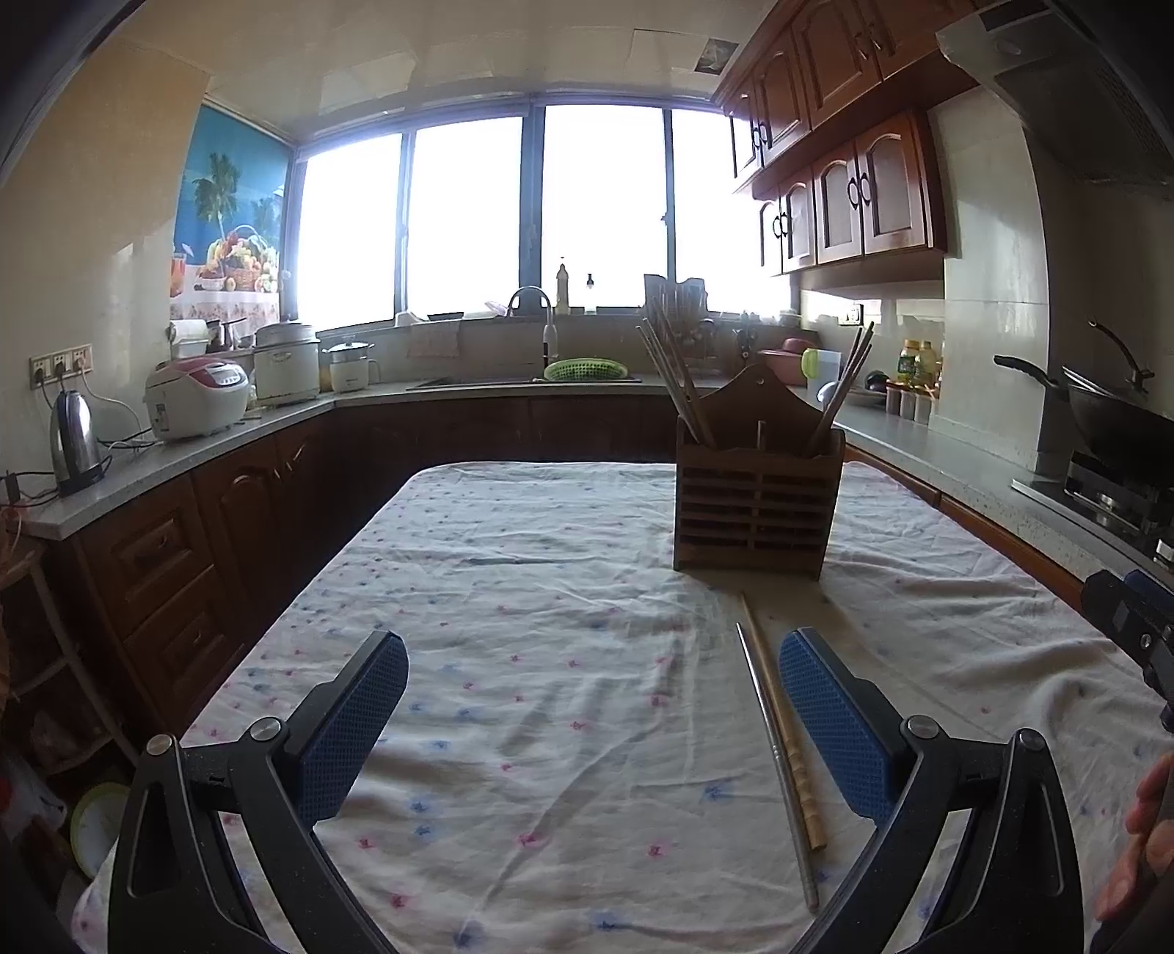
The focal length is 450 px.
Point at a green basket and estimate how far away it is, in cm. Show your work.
Location: (577, 369)
Edges: (544, 371), (625, 368)
Span in pixels = sqrt((625 - 544)**2 + (371 - 368)**2) = 81 px
Actual span ~ 28.1 cm
Distance = focal length * actual span / span in pixels = 450 * 28.1 / 81 = 156.1 cm
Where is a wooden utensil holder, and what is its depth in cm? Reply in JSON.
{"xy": [752, 508], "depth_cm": 37.0}
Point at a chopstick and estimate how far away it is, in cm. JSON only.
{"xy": [797, 826], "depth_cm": 15.4}
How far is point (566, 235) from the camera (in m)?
1.83
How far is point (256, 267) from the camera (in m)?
1.48
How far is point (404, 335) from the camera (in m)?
1.78
